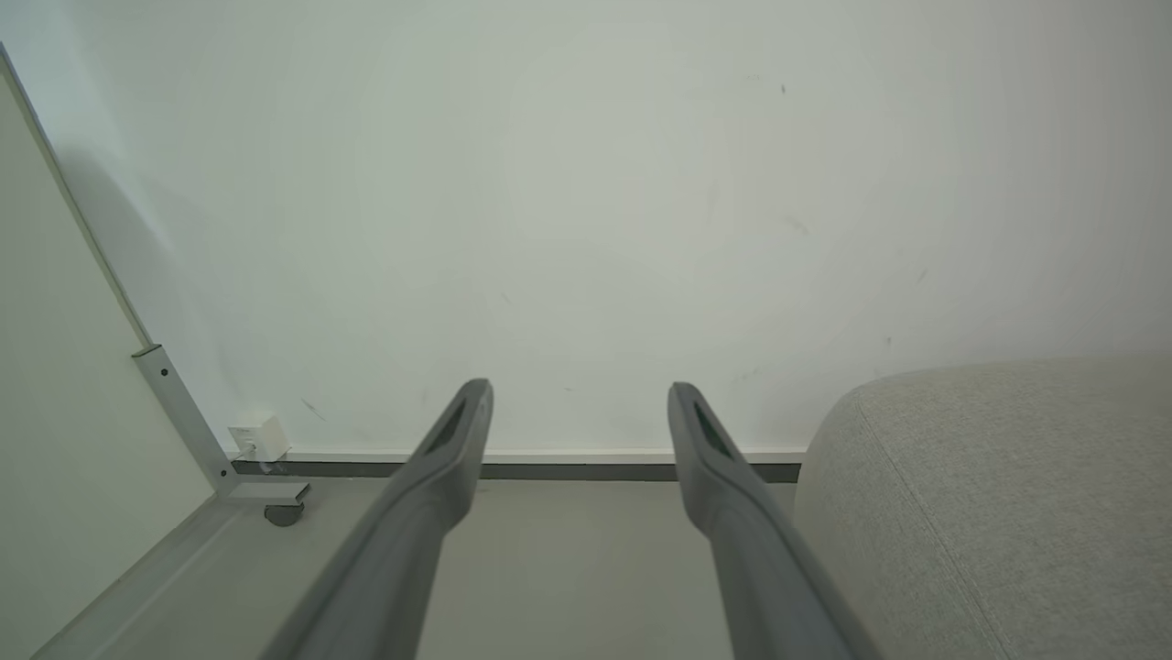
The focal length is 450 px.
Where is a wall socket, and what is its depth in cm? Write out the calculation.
Pixel: (262, 441)
Edge pixels: (240, 447), (283, 432)
Apparent size = sqrt((283 - 240)^2 + (447 - 432)^2) = 46 px
Actual size ≈ 8.9 cm
Depth = focal length * actual size / apparent size = 450 * 8.9 / 46 = 87.1 cm
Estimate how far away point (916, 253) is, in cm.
56.1
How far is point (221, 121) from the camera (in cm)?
64.7
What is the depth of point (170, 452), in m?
0.76
